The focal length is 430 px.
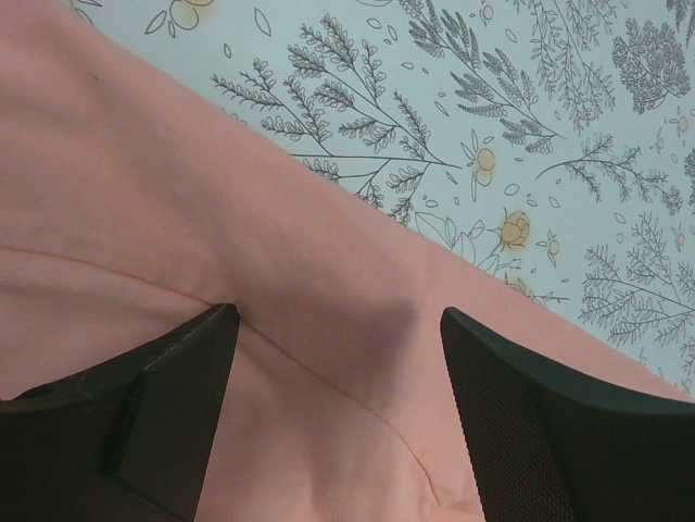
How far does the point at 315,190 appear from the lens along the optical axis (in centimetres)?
16.0

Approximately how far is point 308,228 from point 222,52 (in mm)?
69

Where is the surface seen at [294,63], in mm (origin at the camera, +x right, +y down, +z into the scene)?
(-17, -76, 160)

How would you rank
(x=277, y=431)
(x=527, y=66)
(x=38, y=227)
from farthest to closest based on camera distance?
(x=527, y=66), (x=277, y=431), (x=38, y=227)

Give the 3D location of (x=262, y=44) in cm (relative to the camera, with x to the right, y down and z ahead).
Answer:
(-2.8, -8.0, 15.4)

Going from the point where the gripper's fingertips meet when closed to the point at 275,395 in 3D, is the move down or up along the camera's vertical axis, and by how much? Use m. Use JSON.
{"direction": "down", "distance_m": 0.031}

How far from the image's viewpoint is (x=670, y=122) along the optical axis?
0.258 meters

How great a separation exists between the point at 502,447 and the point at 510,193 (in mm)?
146

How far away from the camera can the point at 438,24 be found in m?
0.185

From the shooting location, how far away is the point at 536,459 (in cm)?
7.7

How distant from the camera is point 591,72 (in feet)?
0.743

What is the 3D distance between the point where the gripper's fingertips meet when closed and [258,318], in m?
0.028

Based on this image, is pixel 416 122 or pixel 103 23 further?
pixel 416 122

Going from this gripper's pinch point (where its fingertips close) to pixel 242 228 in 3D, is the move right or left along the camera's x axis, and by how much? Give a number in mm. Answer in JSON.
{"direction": "left", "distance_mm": 32}

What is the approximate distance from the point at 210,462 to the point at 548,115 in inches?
8.69

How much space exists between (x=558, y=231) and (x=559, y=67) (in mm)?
84

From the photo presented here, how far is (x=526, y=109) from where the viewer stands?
20.9cm

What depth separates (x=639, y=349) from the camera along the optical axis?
0.260m

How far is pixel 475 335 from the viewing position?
11.2 cm

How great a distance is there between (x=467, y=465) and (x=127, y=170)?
0.599 ft

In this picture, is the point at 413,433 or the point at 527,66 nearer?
the point at 413,433

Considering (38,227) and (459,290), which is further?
(459,290)

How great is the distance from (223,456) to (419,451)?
3.28 inches

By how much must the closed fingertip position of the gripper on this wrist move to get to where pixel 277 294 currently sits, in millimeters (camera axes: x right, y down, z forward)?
(-21, -7, 5)

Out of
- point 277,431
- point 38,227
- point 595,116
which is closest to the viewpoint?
point 38,227

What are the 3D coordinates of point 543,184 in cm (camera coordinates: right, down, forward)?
(10.5, -4.1, 21.7)

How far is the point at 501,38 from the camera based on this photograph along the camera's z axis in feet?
0.656
